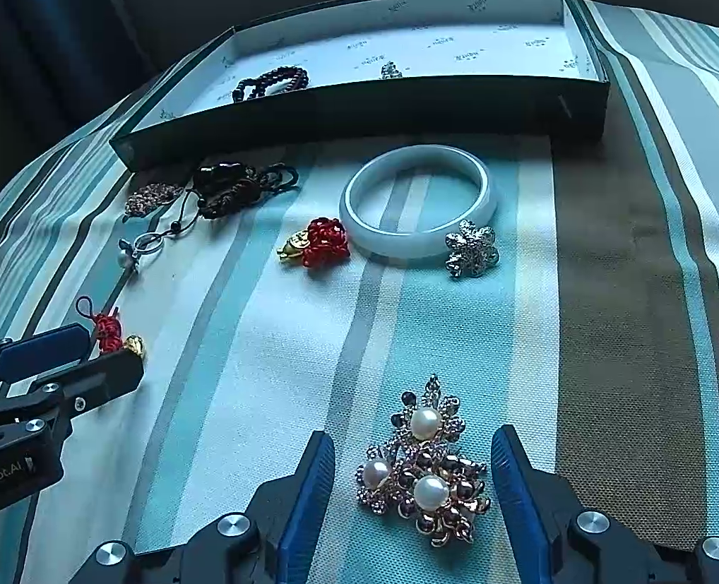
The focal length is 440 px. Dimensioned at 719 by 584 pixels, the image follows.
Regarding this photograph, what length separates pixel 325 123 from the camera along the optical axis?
0.23m

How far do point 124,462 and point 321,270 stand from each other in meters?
0.12

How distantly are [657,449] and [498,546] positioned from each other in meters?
0.06

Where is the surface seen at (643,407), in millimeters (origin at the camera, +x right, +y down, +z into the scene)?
(88, 35, 110)

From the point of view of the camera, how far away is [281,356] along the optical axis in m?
0.16

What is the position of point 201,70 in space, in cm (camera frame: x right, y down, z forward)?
(-15.7, -21.5, 36.0)

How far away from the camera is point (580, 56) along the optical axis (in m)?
0.23

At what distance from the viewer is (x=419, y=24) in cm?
34.0

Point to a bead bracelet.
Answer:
(260,84)

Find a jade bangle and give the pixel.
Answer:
(419, 200)

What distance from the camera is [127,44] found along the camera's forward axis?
754mm

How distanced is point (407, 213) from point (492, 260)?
0.156ft

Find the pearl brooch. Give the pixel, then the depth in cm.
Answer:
(426, 469), 10.7 cm

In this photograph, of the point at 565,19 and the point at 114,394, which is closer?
the point at 114,394

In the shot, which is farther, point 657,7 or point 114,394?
point 657,7

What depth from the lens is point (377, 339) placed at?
0.501 feet

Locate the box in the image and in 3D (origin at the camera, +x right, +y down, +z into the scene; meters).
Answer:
(366, 109), at (0.002, -0.098, 0.217)

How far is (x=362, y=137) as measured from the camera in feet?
0.77

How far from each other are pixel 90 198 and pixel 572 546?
38.4cm

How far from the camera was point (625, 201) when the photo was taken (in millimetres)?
161

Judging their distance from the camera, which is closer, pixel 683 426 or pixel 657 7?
pixel 683 426
